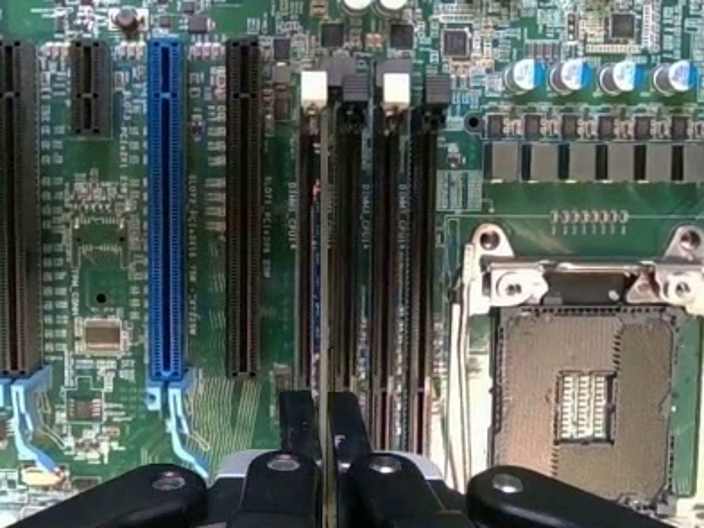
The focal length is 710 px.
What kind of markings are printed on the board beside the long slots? Small white lettering
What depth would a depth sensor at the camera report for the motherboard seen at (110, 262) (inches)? 7.5
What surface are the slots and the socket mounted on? They are mounted on a green printed circuit board.
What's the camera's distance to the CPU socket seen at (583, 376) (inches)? 8.2
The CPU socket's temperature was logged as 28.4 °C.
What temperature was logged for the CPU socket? 28.4 °C
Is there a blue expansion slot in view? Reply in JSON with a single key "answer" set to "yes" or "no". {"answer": "yes"}
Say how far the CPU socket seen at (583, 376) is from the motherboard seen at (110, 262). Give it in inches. 5.3
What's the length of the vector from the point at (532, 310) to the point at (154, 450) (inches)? 4.4
